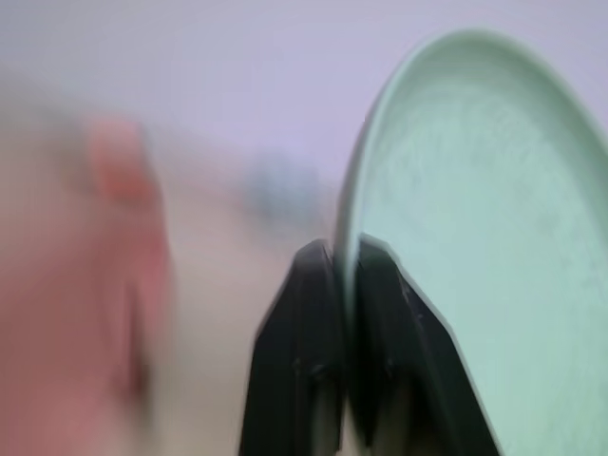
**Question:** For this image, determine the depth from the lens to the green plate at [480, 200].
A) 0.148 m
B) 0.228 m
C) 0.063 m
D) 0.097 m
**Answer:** A

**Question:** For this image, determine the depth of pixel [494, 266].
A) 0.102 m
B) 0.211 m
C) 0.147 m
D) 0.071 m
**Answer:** C

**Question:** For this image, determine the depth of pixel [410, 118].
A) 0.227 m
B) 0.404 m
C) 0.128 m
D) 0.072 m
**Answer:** C

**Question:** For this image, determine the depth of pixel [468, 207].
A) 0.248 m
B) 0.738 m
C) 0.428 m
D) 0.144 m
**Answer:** D

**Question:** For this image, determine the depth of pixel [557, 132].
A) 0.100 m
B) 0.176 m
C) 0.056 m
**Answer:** B

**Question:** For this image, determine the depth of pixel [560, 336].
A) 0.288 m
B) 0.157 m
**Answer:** B

